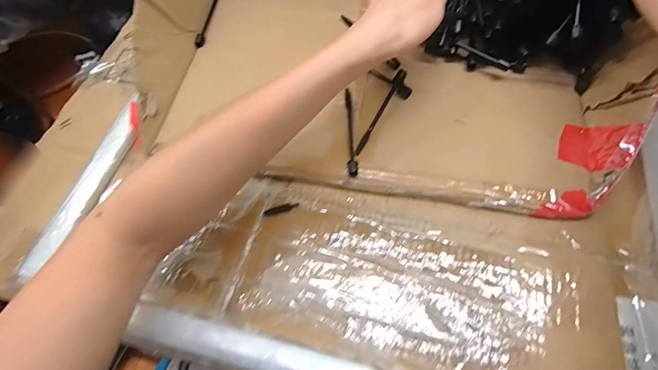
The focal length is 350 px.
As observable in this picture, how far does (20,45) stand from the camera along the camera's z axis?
531 millimetres

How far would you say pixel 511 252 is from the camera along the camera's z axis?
287mm

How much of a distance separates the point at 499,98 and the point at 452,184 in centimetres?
10.6

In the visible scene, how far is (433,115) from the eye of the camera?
0.343 m

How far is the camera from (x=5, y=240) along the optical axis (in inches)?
13.52

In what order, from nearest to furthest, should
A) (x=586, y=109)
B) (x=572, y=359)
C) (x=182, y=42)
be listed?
(x=572, y=359), (x=586, y=109), (x=182, y=42)

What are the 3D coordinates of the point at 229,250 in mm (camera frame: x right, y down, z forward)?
(-89, 59, 314)

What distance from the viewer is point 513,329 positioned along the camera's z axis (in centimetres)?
25.8

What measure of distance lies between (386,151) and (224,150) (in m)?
0.153

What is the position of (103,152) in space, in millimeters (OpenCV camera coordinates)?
(-238, -34, 368)

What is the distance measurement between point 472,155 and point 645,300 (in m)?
0.164

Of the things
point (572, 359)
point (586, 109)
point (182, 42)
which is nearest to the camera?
point (572, 359)

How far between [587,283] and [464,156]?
13.7 cm

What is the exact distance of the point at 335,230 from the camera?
12.27 inches

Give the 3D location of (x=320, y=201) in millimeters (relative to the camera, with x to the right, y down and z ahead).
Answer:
(-8, 15, 328)

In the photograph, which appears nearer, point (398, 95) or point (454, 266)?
point (454, 266)

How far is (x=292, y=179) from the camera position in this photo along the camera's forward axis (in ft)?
1.112

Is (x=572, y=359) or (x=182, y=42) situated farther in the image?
(x=182, y=42)

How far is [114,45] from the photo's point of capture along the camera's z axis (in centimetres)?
47.2

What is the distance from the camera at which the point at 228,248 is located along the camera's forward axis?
31.4 centimetres

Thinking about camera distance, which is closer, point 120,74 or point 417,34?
point 417,34

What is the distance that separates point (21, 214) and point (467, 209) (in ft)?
1.420

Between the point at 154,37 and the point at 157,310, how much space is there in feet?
0.958
